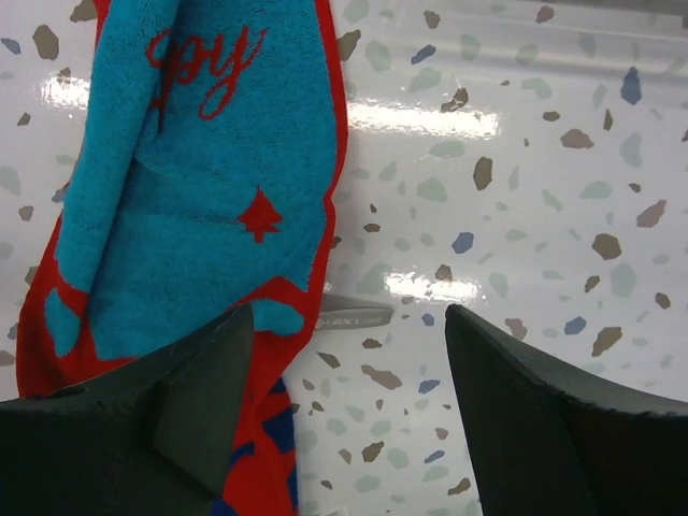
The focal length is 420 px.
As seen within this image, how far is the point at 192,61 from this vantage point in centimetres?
24.8

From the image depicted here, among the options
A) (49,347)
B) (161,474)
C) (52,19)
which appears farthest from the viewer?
(49,347)

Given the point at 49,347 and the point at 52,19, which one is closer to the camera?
the point at 52,19

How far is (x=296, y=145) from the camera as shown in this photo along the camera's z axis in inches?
10.19

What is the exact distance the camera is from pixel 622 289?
11.23 inches

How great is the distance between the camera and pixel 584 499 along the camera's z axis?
63mm

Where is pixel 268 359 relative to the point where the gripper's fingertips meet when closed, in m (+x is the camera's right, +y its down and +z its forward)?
(-0.051, 0.041, 0.114)

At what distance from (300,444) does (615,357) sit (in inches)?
9.20

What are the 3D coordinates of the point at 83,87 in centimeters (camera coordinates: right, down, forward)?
(-16.3, -10.7, 25.3)

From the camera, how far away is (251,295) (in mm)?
257

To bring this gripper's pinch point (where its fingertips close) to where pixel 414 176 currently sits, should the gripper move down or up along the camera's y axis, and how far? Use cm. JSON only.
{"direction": "up", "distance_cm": 7.3}

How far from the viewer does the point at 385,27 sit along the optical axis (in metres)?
0.248

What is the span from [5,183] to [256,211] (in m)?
0.160

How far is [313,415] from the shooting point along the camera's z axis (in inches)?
11.92

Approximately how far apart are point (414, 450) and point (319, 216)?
0.607ft

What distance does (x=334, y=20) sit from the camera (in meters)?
0.247

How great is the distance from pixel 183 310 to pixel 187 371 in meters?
0.210

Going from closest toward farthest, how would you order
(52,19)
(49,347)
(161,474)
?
(161,474) → (52,19) → (49,347)

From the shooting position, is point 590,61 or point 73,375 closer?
point 590,61

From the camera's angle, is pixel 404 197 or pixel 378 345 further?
pixel 378 345

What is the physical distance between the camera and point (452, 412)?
0.304 metres

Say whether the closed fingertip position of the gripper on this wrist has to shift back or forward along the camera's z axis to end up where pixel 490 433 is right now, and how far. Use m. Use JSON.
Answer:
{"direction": "back", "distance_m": 0.052}

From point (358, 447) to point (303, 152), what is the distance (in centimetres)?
21.2

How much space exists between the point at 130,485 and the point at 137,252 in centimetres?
23.2

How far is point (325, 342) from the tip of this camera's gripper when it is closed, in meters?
0.147

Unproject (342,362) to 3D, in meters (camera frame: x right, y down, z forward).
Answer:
(-0.007, 0.068, 0.294)

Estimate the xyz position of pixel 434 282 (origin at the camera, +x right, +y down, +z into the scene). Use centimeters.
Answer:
(5.5, 1.2, 28.3)
